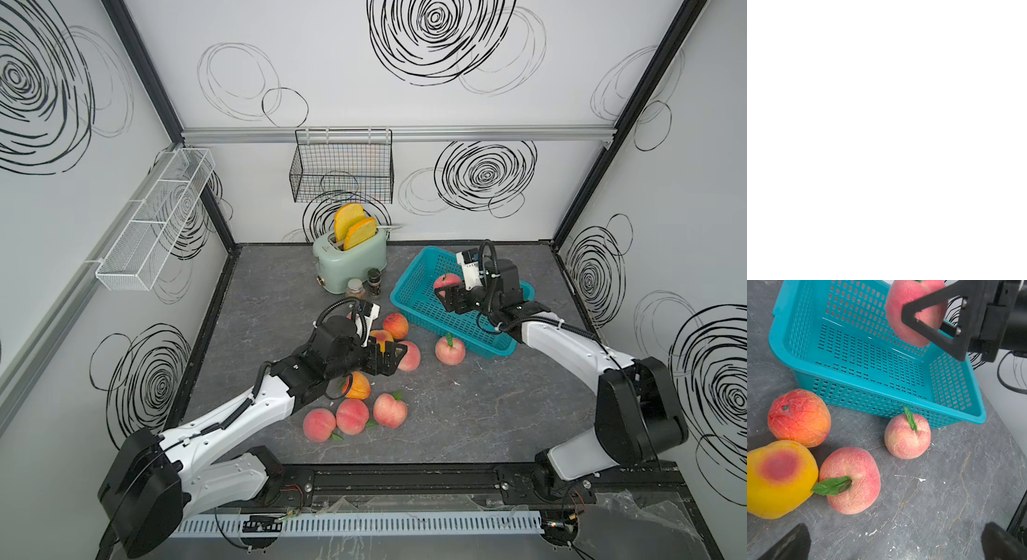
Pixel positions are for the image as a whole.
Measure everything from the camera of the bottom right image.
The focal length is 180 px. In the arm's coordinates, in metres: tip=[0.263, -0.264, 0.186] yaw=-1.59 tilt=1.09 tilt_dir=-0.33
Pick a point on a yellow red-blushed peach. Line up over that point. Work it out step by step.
Yellow red-blushed peach: pixel (773, 480)
Where the gripper would land: (822, 537)
Gap right in the image ≈ -0.066 m
Gap up in the image ≈ 0.042 m
Image right, in the arm's axes = (cos(yaw), sin(yaw)) = (cos(-1.59), sin(-1.59)) = (-0.019, -1.000)
Image up, in the arm's axes = (-sin(yaw), cos(yaw)) = (1.000, -0.019)
Move = gap right × image right + gap up × image up = -0.066 × (-0.019, -1.000) + 0.042 × (1.000, -0.019) = (0.043, 0.065) m
New position = tip + move = (0.263, -0.264) + (0.043, 0.065) = (0.306, -0.199) m
Length of the move = √(0.043² + 0.065²) = 0.078 m
Lined up already (within 0.02 m)? 0.078 ≥ 0.02, so no
